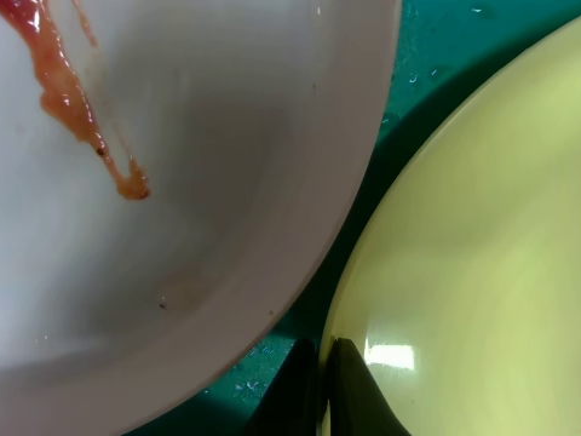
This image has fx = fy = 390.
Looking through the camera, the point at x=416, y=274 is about 97 millimetres away.
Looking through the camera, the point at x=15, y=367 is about 102 millimetres away.
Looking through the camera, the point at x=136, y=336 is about 99 millimetres away.
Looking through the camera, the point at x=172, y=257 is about 94 millimetres away.
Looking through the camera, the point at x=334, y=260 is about 99 millimetres away.
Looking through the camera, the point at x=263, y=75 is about 83 millimetres away.
